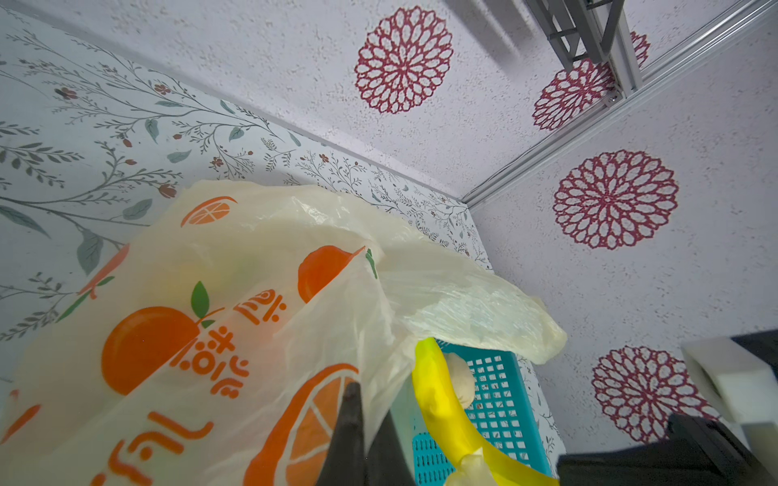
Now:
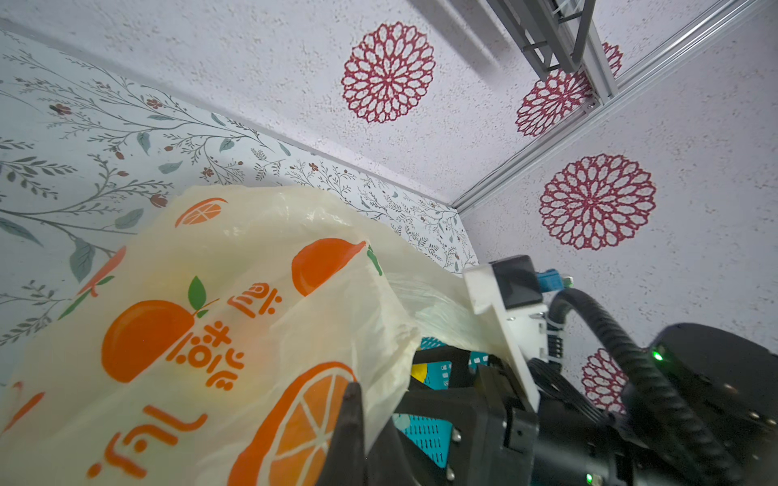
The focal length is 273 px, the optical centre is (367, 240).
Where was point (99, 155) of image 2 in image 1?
[106, 142]
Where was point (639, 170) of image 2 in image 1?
[661, 167]
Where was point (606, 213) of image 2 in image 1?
[624, 212]
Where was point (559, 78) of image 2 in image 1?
[581, 69]
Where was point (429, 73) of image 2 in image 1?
[446, 62]
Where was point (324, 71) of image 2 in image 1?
[337, 57]
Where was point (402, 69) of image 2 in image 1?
[419, 57]
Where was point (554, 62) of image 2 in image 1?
[581, 51]
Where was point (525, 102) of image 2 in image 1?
[544, 94]
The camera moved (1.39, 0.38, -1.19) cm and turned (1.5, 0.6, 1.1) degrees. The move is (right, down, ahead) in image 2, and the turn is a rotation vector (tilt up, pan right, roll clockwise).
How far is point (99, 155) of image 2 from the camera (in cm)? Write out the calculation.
Match in image 1: (106, 142)
Lens distortion: small
Corrected for the turn = (106, 142) rotated by (-1.5, -0.6, -1.1) degrees = (101, 154)
Parallax in x = 101 − 99 = 2 px, too small to triangulate
Depth ≈ 28.6 cm
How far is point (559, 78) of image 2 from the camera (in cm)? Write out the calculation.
Match in image 1: (581, 69)
Lens distortion: small, but non-square pixels can throw off triangulation
Depth ≈ 56.9 cm
